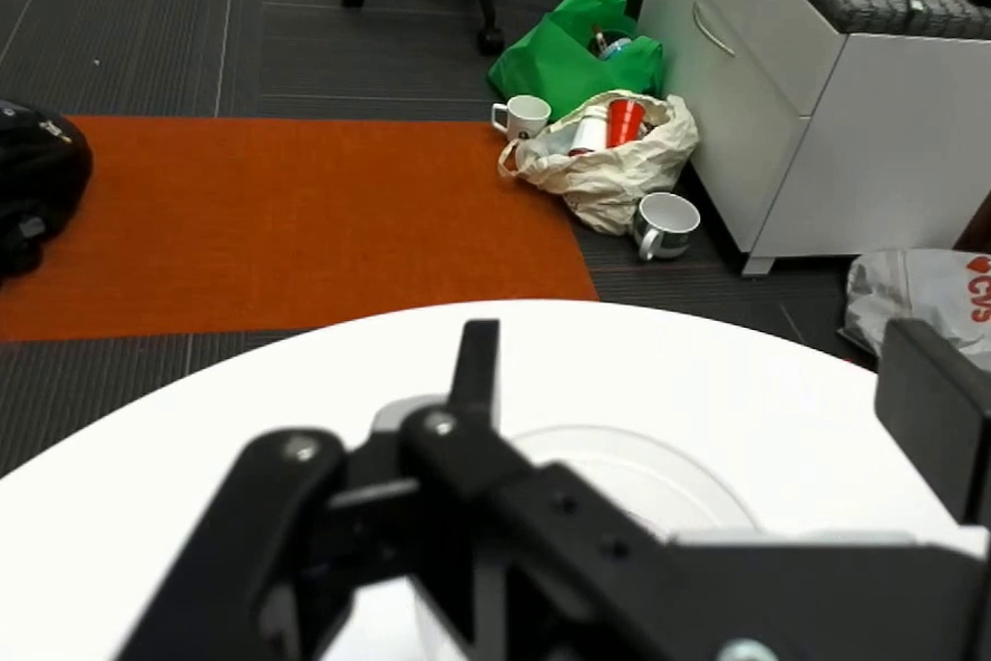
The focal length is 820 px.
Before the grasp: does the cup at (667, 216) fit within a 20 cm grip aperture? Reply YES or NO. YES.
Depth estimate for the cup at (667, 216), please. 61.2 in.
